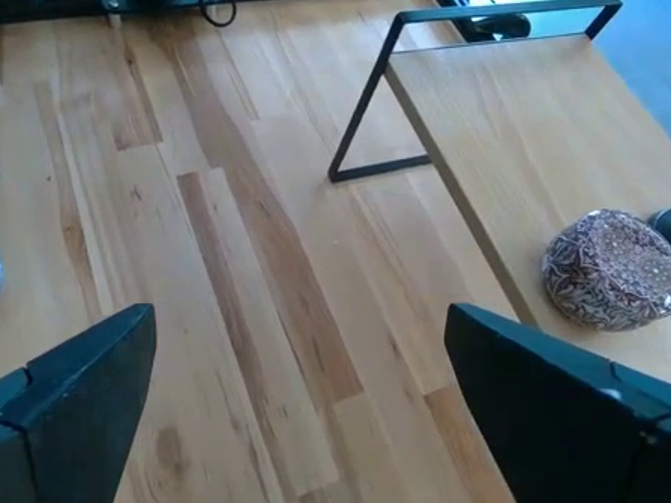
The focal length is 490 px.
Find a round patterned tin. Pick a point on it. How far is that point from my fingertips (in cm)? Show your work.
Where the fingertips would meet: at (311, 321), depth ≈ 10.9 cm
Round patterned tin: at (613, 272), depth ≈ 24.2 cm
Forward = object depth - fingertip depth = 24.2 - 10.9 = 13.3 cm
Right of the fingertips ≈ 16.4 cm
Down from the fingertips ≈ -0.1 cm
Distance = sqrt(forward^2 + right^2 + down^2) = sqrt(13.3^2 + 16.4^2 + (-0.1)^2) = 21.1 cm
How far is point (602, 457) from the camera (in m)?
0.065
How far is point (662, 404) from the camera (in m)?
0.062
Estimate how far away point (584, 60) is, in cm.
38.7
